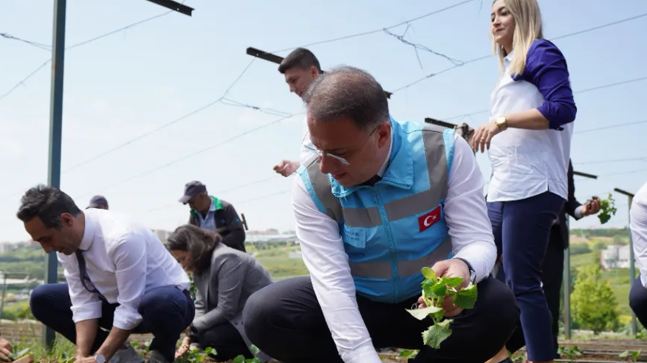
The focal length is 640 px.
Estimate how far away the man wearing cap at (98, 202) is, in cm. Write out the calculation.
Edge pixels: (86, 207), (108, 208)
Actual span ≈ 22.3 cm
Apparent span = √((108 - 86)² + (208 - 207)²) = 22 px
Depth = focal length × actual span / apparent span = 640 × 22.3 / 22 = 648.7 cm
